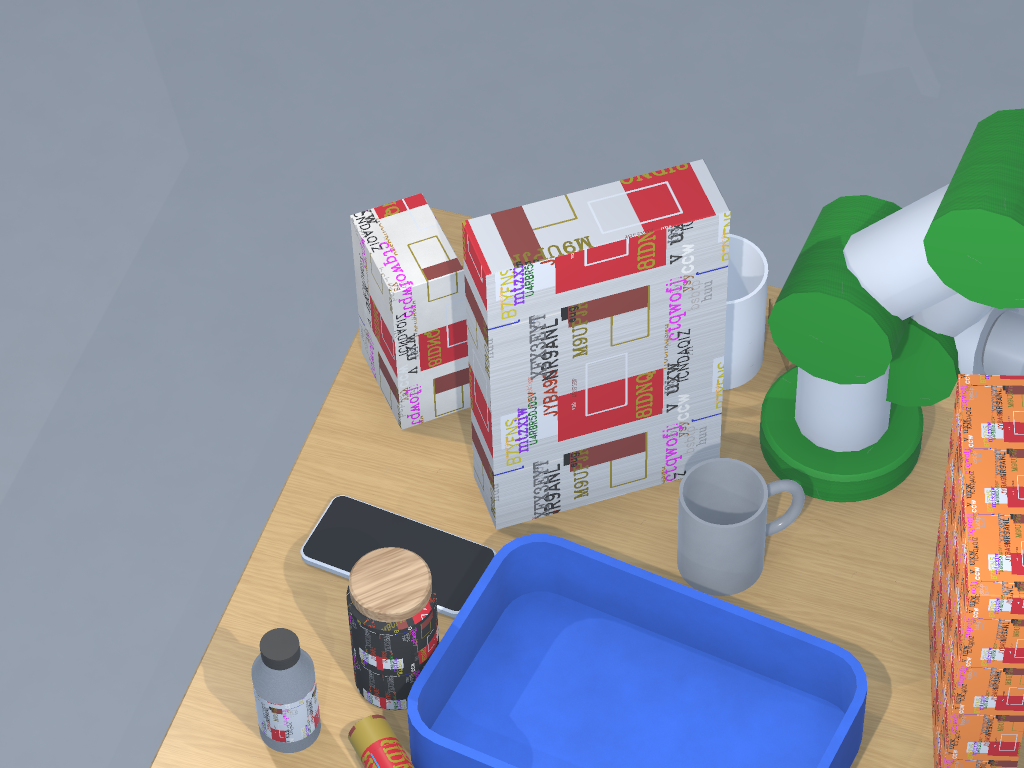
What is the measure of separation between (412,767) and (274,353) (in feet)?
3.98

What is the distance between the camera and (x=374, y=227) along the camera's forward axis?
2.68 meters

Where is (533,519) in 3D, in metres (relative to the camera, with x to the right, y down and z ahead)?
(0.018, 0.111, 2.705)

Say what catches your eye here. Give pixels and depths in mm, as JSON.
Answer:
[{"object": "mug", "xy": [727, 524], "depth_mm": 2689}, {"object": "jar", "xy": [391, 624], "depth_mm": 2499}]

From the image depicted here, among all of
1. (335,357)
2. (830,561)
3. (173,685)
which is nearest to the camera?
(830,561)

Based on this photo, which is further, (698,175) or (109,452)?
(109,452)

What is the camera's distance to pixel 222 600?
136.18 inches

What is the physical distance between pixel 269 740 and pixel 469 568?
226 millimetres

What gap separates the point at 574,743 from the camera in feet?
8.40

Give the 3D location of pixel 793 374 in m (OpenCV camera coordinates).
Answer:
(0.235, -0.008, 2.754)

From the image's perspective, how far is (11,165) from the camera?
3.87m

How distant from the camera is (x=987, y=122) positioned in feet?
8.13

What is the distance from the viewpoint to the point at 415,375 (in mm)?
2723

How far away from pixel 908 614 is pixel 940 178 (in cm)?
127.5

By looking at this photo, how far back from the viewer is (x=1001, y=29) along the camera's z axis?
13.063 feet

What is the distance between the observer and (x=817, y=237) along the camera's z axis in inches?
102.11

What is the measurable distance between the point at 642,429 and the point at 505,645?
20.7 cm

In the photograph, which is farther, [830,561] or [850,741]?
[830,561]
